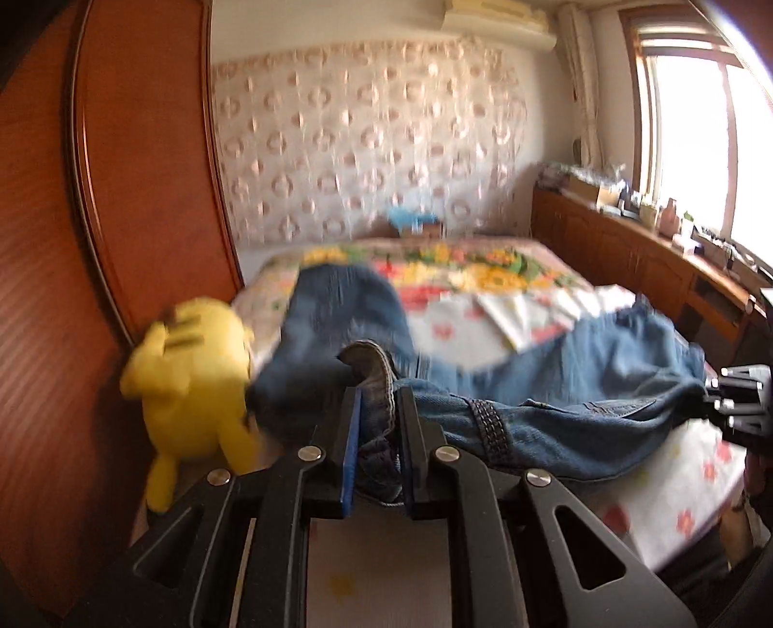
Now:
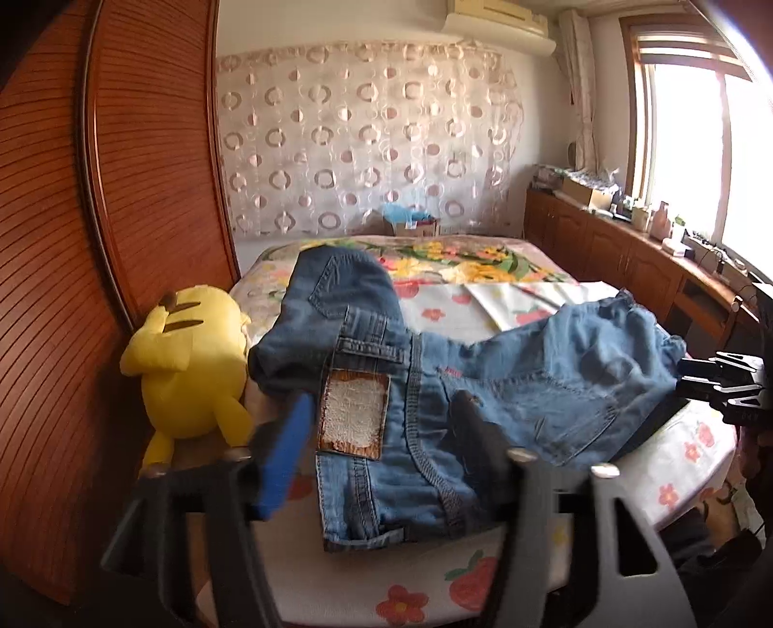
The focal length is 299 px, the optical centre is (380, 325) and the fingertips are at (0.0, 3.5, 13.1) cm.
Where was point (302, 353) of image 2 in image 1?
[304, 385]
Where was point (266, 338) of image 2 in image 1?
[267, 370]
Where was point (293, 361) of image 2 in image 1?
[294, 394]
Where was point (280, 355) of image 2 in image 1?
[281, 388]
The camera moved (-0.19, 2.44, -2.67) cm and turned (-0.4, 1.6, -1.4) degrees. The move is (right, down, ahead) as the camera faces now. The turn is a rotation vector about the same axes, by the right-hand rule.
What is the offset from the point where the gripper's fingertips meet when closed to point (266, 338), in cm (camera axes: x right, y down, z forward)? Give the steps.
Same point in image 1: (267, 370)
Lens distortion: too large to triangulate
Depth: about 28.5 cm
Right of the camera: about -11.4 cm
Down from the camera: about 1.3 cm
Offset = (right, down, depth) - fingertips = (-11.4, 1.3, 28.5) - (0.0, 3.5, 13.1) = (-11.4, -2.2, 15.4) cm
Between the fingers? no
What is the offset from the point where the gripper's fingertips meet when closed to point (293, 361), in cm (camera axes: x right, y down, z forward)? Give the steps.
Same point in image 1: (294, 394)
Lens distortion: too large to triangulate
Depth: about 26.6 cm
Right of the camera: about -8.0 cm
Down from the camera: about 3.2 cm
Offset = (right, down, depth) - fingertips = (-8.0, 3.2, 26.6) - (0.0, 3.5, 13.1) = (-8.0, -0.3, 13.5) cm
Between the fingers? no
